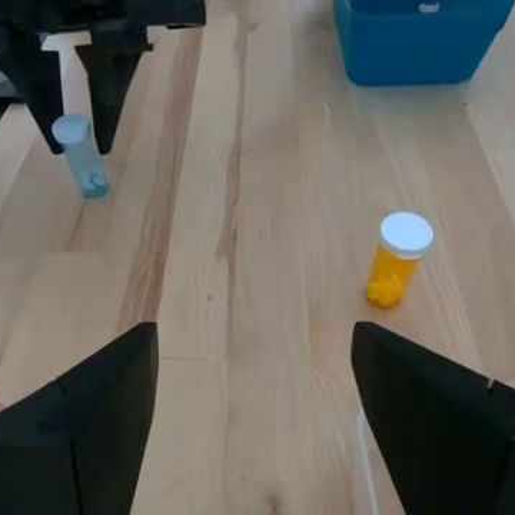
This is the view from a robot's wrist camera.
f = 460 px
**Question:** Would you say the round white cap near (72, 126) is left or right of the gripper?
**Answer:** left

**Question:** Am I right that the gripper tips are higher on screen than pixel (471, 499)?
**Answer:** Yes.

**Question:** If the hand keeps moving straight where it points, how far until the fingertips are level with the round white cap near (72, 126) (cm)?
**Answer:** 23.3 cm forward.

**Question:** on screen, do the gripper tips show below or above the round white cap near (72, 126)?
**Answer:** Below.

